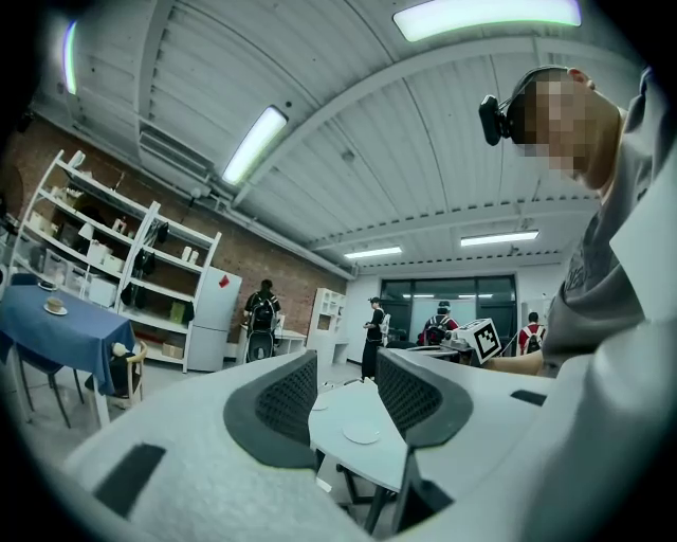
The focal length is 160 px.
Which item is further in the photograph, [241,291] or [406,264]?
[406,264]

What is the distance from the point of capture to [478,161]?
1.209 metres

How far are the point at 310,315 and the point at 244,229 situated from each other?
2.560 m

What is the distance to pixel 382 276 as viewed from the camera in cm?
469.9

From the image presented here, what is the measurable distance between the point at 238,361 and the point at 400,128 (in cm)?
397.1

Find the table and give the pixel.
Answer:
(344, 446)

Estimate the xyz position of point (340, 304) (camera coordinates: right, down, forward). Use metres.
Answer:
(-0.145, 0.946, 4.509)

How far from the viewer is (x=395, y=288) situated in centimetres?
458.6

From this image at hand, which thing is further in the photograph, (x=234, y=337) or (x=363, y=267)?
(x=363, y=267)

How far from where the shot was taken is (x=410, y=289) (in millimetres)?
4290

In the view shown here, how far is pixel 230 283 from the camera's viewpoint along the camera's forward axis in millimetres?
2069

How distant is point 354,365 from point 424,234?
3600mm

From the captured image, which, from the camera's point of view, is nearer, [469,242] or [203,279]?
[203,279]

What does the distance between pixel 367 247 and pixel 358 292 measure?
170.3 cm

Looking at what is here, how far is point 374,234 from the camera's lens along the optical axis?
2.759m

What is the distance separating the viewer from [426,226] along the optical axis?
2216 mm

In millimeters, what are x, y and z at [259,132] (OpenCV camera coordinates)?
(-728, -1182, 1010)

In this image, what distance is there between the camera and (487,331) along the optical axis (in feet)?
0.775
